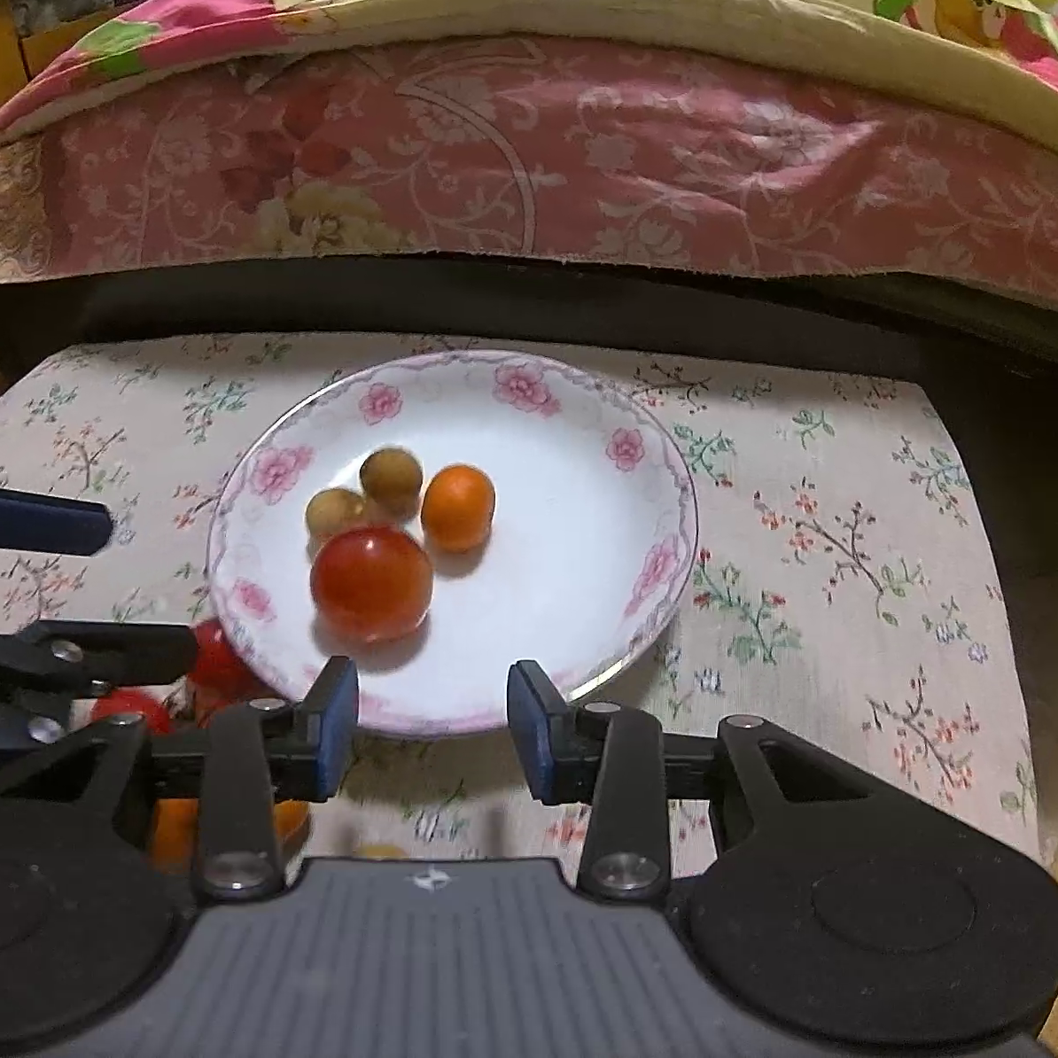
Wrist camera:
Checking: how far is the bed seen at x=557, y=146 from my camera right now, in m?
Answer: 0.267 m, roughly.
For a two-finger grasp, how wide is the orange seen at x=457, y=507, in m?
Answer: Approximately 0.027 m.
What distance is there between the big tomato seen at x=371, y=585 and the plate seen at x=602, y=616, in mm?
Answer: About 79 mm.
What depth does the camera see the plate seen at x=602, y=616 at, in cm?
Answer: 22.0 cm or so.
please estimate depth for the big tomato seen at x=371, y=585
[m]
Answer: It's about 0.209 m away.
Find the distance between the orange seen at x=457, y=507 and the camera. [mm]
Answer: Its depth is about 237 mm.
